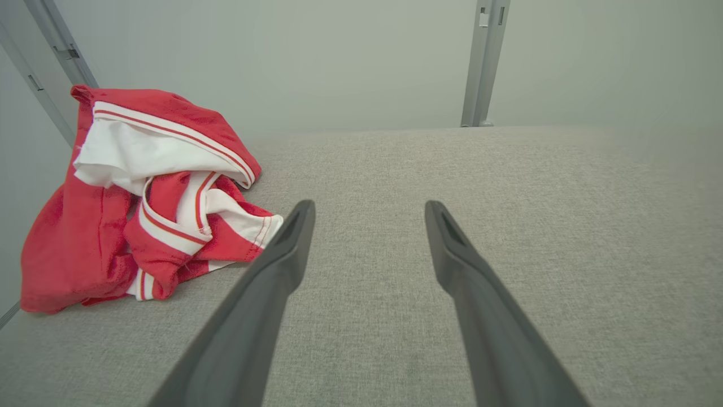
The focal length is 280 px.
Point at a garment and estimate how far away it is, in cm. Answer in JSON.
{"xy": [142, 198], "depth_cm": 21.4}
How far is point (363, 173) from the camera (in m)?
0.309
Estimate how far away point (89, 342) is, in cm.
18.2
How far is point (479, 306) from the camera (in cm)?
7.0
